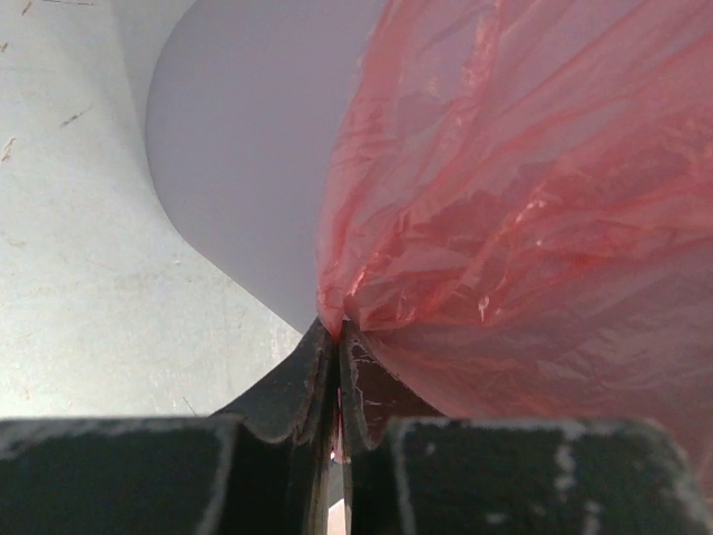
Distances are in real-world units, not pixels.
Please estimate how far the point at [94, 221] lies from the point at [353, 188]. No need to be exact. Answer: About 16 cm.
What's the camera's distance to the point at [106, 322]? No need to be exact. Answer: About 27 cm.
In terms of depth, which comes first from the camera: the point at [32, 23] or the point at [400, 201]? Answer: The point at [400, 201].
Estimate the distance from the camera to the point at [572, 178]. No need to be exact. Answer: About 18 cm.
So is the point at [94, 221] further from the camera than 14 cm, would you say? (Y/N) Answer: Y.
Depth-wise, which is further back, the point at [353, 188] or the point at [12, 435]? Answer: The point at [353, 188].
